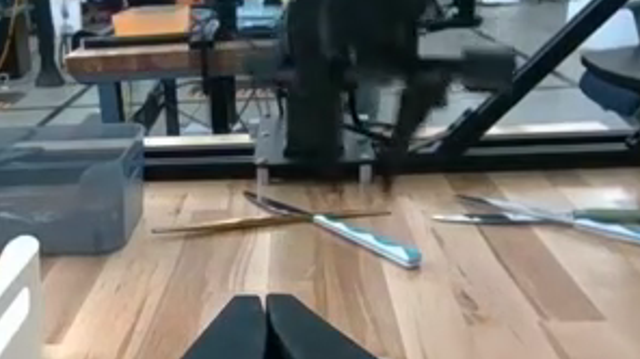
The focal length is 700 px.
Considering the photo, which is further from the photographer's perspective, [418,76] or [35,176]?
[35,176]

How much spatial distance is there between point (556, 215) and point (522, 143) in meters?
0.161

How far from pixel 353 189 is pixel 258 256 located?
16.6 cm

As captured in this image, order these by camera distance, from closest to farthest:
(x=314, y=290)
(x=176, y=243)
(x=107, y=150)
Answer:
(x=314, y=290) → (x=176, y=243) → (x=107, y=150)

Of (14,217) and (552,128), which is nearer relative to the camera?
(14,217)

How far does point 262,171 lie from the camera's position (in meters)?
0.726

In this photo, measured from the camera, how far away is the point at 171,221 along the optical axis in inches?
24.79

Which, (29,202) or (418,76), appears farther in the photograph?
(29,202)

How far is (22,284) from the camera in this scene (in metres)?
0.364

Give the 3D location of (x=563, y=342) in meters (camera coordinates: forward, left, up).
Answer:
(0.440, -0.142, -0.098)

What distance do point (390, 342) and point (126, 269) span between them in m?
0.220

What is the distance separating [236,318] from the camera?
0.094 m

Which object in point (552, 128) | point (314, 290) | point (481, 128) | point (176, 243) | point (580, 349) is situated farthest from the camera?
point (552, 128)

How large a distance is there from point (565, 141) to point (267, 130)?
1.011ft

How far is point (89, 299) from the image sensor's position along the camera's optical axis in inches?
19.25

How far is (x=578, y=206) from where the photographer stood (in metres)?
0.650

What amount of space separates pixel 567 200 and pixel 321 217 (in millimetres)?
221

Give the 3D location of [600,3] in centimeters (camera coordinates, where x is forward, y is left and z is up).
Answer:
(70.1, -25.3, 16.2)

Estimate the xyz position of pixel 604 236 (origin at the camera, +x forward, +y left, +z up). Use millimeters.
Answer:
(585, -218, -46)

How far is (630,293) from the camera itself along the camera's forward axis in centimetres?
50.0

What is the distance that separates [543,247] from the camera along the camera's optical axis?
0.568 m

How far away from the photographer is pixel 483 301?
0.489 metres

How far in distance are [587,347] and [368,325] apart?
4.97 inches
